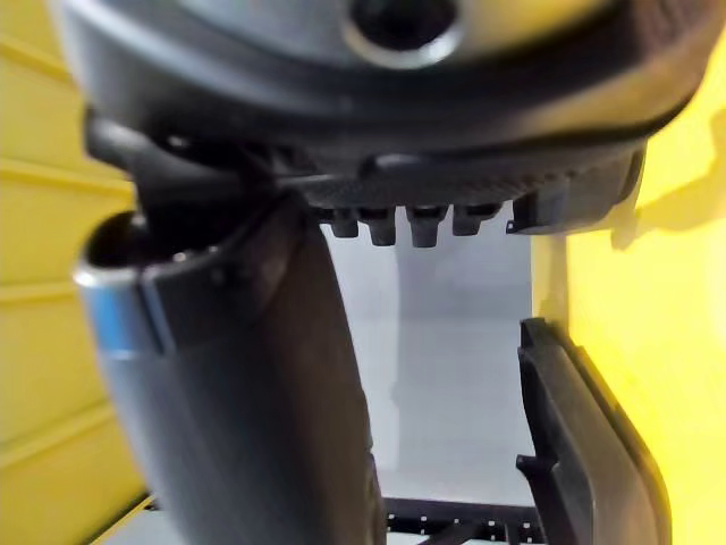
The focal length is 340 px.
the depth at point (x=639, y=384) in cm? Reply in plain English.
Answer: That's 20.0 cm.
Say the depth of point (x=572, y=162). Report lengths in cm. Reply in plain English.
Answer: 6.2 cm, roughly.
9 cm — is point (x=239, y=91) closer than that to the camera? Write 1 for yes and 0 for no.
Answer: 1
Estimate how far from the lens point (x=258, y=500) is. Report lengths in cm. Reply in plain English.
Answer: Looks like 5.4 cm.
How far is point (x=649, y=201) away from point (x=639, y=384) in cm? Reply in plain English.
Answer: roughly 10.5 cm
Camera-to-point (x=328, y=387) range in cm? Reply in plain English.
Answer: I'd estimate 6.4 cm.
For this image, determine the depth of point (x=100, y=57). Report lengths in cm. Reply in plain English.
Answer: I'd say 4.6 cm.
From this vantage point, how far off is point (x=649, y=201) in cm? Reply in plain English.
Answer: Estimated at 18.7 cm.
